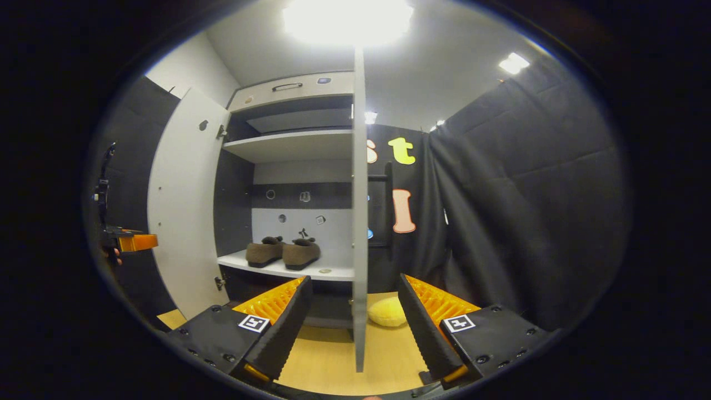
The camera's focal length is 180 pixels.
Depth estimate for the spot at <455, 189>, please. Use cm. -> 106.3 cm
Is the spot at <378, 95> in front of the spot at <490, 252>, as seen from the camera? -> no
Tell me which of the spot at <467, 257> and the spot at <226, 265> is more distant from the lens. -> the spot at <467, 257>
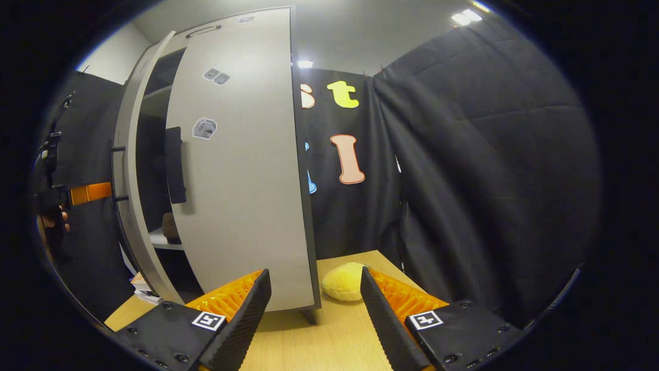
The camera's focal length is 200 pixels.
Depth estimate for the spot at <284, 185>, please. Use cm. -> 33.1 cm
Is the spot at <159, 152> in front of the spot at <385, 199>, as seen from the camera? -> yes
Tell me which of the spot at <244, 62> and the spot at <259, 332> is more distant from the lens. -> the spot at <259, 332>
